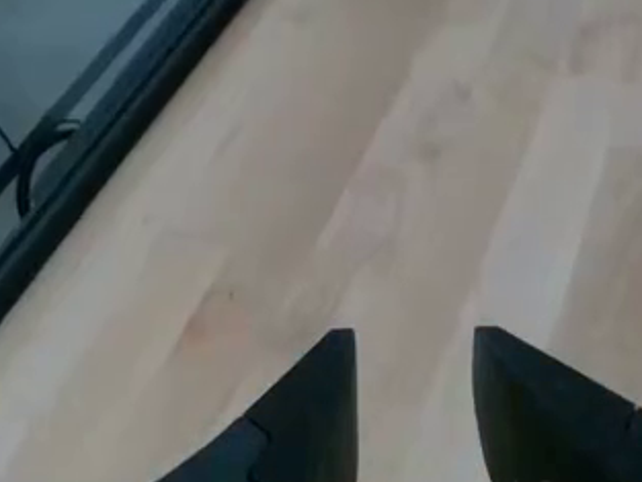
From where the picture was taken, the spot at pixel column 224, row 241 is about 39.2 cm away.
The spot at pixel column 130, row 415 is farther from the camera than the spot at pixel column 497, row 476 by 24.7 cm.
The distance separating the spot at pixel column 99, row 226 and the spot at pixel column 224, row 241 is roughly 8.7 cm.
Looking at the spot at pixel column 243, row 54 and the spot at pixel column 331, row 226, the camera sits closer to the spot at pixel column 331, row 226.
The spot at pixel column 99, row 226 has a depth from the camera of 42.0 cm.
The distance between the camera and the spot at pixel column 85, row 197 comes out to 43.1 cm.
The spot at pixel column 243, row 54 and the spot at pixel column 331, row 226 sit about 17.7 cm from each other.
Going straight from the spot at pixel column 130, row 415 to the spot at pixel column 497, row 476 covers 28.1 cm.
